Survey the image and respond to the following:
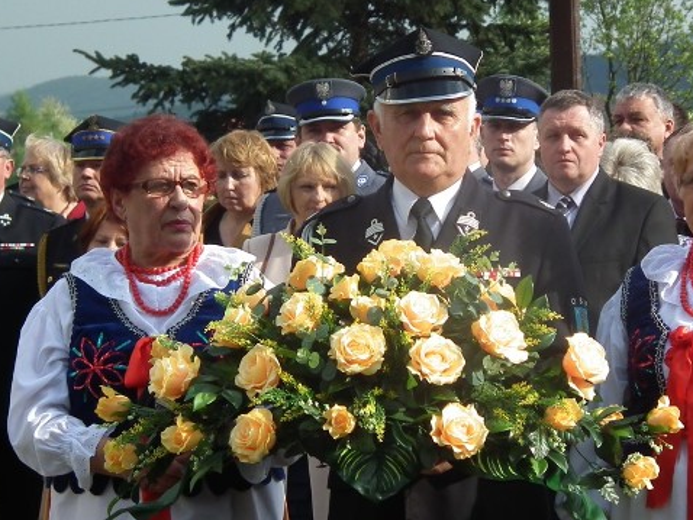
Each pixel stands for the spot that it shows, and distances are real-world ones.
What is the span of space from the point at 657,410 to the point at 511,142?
10.5 ft

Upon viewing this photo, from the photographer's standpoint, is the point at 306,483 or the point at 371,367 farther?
the point at 306,483

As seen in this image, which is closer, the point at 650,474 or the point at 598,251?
the point at 650,474

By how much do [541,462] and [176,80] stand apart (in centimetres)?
1829

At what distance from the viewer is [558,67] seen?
10666mm

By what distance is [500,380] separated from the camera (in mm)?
3567

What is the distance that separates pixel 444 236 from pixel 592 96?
3.05m

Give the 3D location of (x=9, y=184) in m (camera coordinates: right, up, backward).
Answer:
(-2.24, 0.50, -10.14)

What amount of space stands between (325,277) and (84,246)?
120 inches

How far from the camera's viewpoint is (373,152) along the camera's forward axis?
34.7 feet

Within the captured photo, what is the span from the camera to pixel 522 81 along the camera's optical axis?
6970mm

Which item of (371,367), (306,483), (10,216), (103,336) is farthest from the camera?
(10,216)

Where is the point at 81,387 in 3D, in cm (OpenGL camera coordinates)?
(-74, -36, -430)

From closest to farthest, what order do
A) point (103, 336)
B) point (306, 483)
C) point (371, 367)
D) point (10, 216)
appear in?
point (371, 367)
point (103, 336)
point (306, 483)
point (10, 216)

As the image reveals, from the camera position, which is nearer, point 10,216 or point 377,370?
point 377,370

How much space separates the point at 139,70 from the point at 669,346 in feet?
59.2

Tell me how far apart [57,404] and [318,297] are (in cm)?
109

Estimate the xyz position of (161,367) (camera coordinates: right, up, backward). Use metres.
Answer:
(-0.45, -0.26, -3.69)

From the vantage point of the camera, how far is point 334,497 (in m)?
4.04

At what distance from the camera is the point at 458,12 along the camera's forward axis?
21.2m

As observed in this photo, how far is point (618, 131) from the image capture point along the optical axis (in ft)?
27.4

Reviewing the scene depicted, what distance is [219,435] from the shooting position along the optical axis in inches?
146

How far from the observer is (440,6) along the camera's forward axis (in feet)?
69.3
